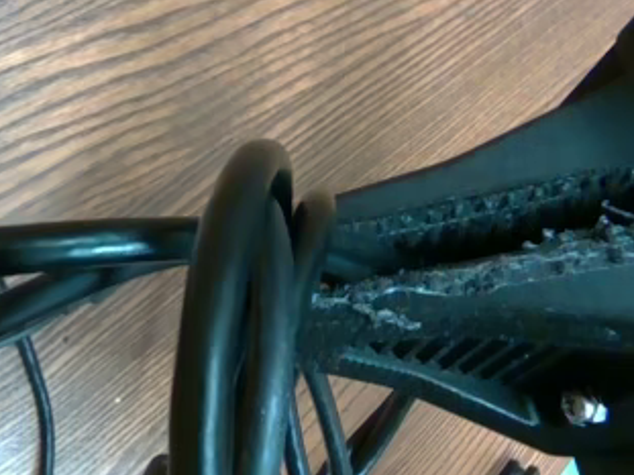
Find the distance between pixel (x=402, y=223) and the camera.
About 10.4cm
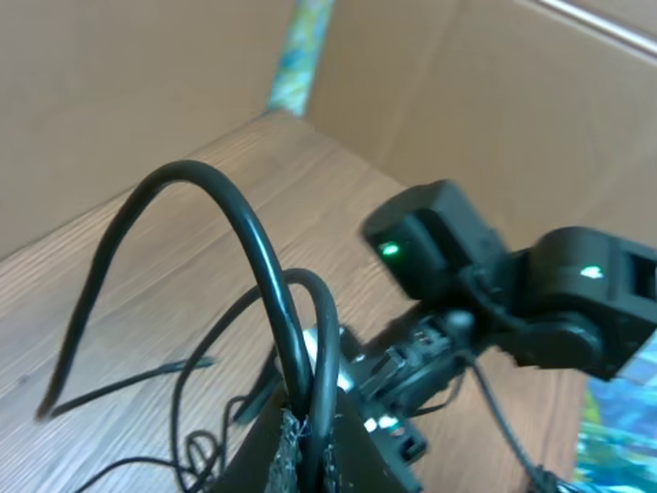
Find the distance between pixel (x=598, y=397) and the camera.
About 104.6cm
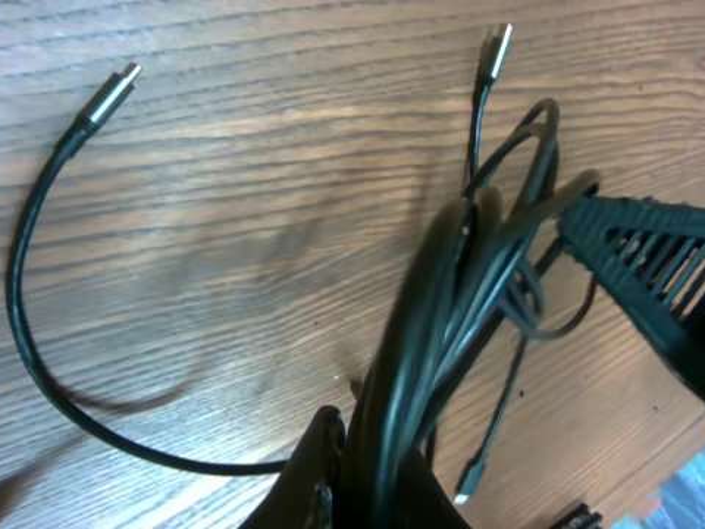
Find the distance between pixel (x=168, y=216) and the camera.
About 20.5cm
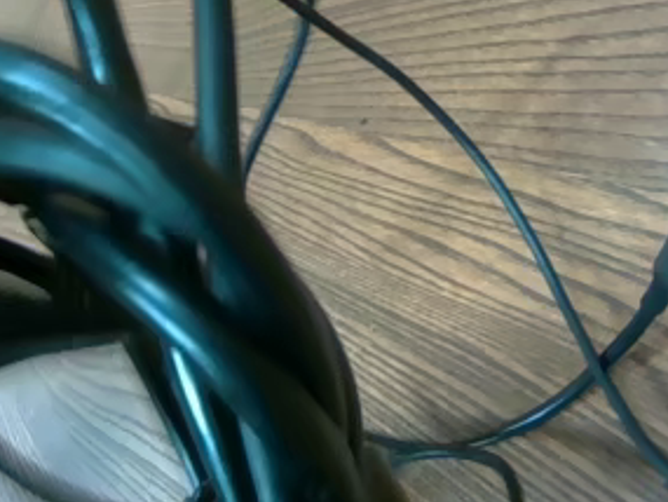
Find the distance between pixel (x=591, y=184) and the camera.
About 26.9cm
